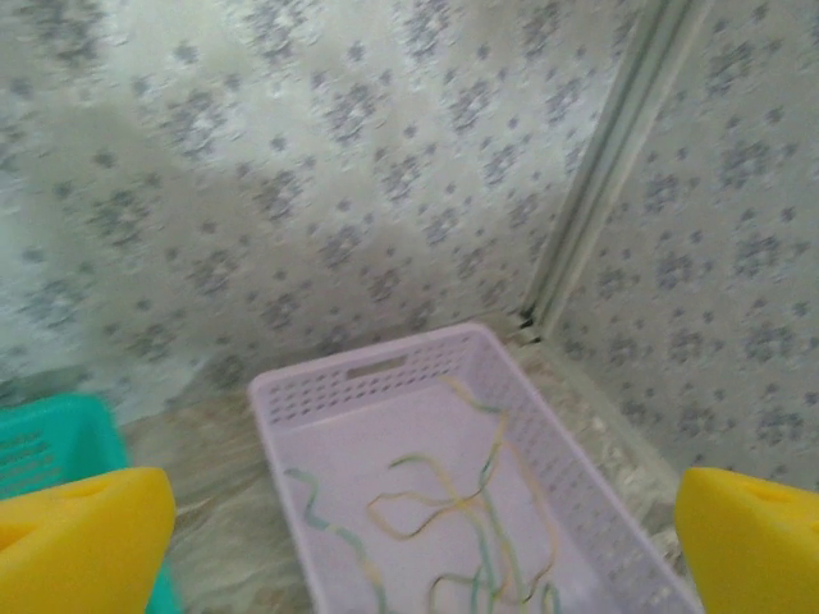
Q1. My fingers vs the teal basket at pixel (58, 440): how far apart, left to right? I need it in cm. Just the number. Positive means left.
A1. 28.1

Q2. Compute the distance from the fingertips to the lilac basket at pixel (339, 415). I need it in cm. Just the number.
A2. 44.8

Q3. Robot, how far forward along the gripper's axis is the teal basket at pixel (58, 440) from your fingertips? I need it in cm. Just the number.
A3. 23.1

